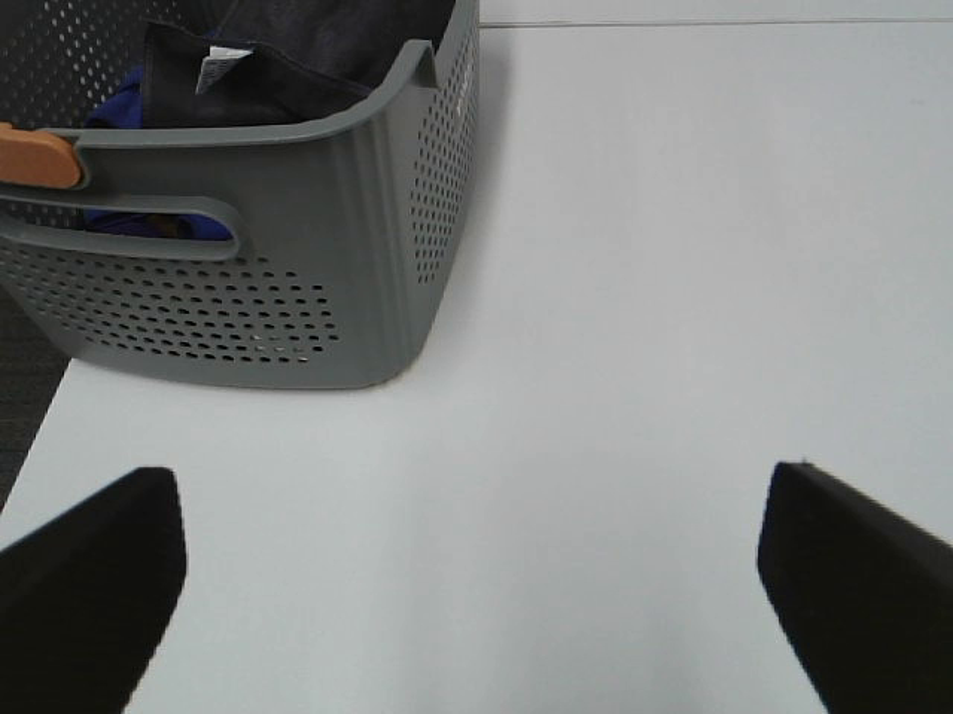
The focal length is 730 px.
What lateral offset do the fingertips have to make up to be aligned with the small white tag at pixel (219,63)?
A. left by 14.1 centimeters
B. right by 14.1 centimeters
A.
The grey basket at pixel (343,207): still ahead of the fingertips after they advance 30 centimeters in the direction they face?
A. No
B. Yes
A.
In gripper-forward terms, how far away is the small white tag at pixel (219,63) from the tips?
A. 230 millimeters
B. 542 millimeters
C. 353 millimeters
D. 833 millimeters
C.
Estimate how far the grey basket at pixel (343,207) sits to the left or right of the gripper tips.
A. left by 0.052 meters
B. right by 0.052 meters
A.
